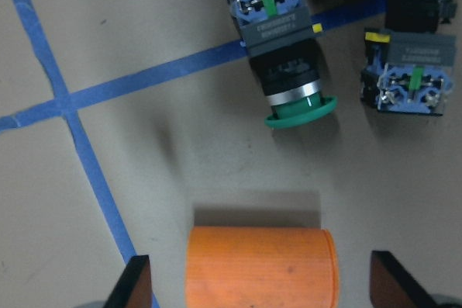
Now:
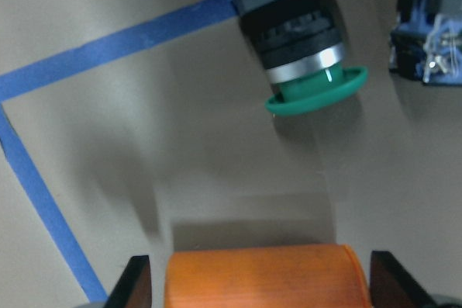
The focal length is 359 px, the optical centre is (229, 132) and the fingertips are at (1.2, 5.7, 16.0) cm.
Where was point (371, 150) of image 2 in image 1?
[348, 159]
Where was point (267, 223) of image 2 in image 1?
[266, 210]
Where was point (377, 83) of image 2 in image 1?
[351, 108]
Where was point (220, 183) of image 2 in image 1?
[231, 177]
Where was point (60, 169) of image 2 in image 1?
[114, 160]
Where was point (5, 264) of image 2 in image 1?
[66, 232]
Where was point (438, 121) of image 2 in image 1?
[400, 138]
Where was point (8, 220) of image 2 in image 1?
[72, 197]
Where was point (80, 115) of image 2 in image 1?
[132, 121]
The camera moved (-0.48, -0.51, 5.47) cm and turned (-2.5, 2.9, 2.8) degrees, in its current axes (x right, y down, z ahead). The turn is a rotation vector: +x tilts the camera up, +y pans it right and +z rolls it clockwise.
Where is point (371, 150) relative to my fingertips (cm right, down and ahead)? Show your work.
In image 1: (348, 159)
Lens distortion: small
Corrected for the turn = (348, 159) rotated by (2.5, -2.9, -2.8) degrees = (329, 138)
Parallax in x = 329 - 371 = -42 px
Pixels from centre = 329 - 229 = 100 px
Depth = (focal length * move right - pixels from centre * move ahead) / parallax = (359 * (-0.48) - 100 * 5.47) / (-42) = (-172.32 - 547) / (-42) = -719.32 / (-42) = 17.1 cm
Right of the camera = (x - centre x) * depth / focal length = (371 - 229) * 17.1 / 359 = 6.8 cm
Down from the camera = (y - centre y) * depth / focal length = (150 - 132) * 17.1 / 359 = 0.9 cm
Offset = (right, down, depth) - fingertips = (6.8, 0.9, 17.1) - (1.2, 5.7, 16.0) = (5.6, -4.8, 1.1) cm
If I closed now, would that point be between the fingertips? no
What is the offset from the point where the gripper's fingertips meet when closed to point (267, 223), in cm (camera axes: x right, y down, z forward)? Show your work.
In image 1: (266, 210)
Lens distortion: small
Corrected for the turn = (266, 210) rotated by (2.5, -2.9, -2.8) degrees = (251, 192)
Parallax in y = 192 - 223 = -31 px
Pixels from centre = 192 - 132 = 60 px
Depth = (focal length * move down - pixels from centre * move ahead) / parallax = (359 * (-0.51) - 60 * 5.47) / (-31) = (-183.09 - 328.2) / (-31) = -511.29 / (-31) = 16.5 cm
Right of the camera = (x - centre x) * depth / focal length = (267 - 229) * 16.5 / 359 = 1.7 cm
Down from the camera = (y - centre y) * depth / focal length = (223 - 132) * 16.5 / 359 = 4.2 cm
Offset = (right, down, depth) - fingertips = (1.7, 4.2, 16.5) - (1.2, 5.7, 16.0) = (0.5, -1.5, 0.5) cm
If I closed now, would that point be between the fingertips? maybe
